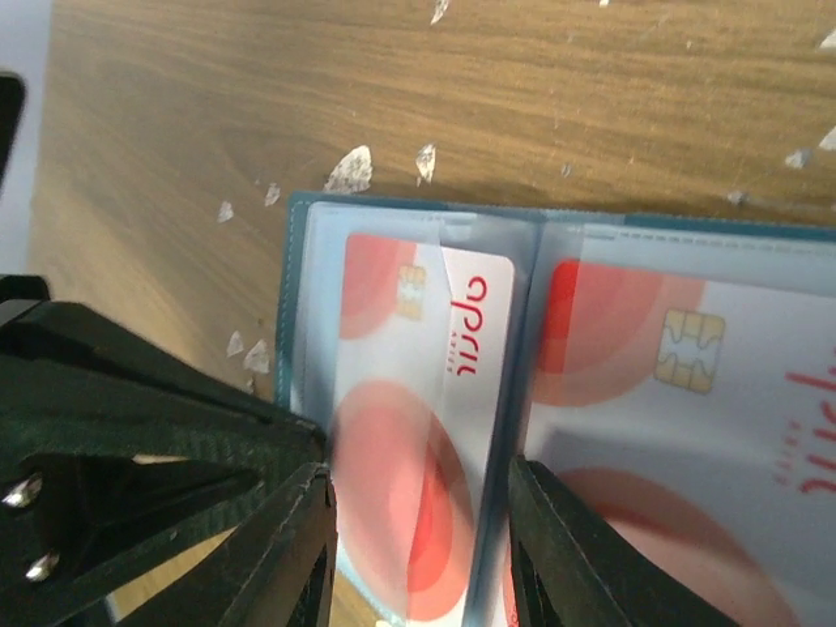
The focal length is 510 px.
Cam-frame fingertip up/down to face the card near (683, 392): up
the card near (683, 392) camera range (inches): 3
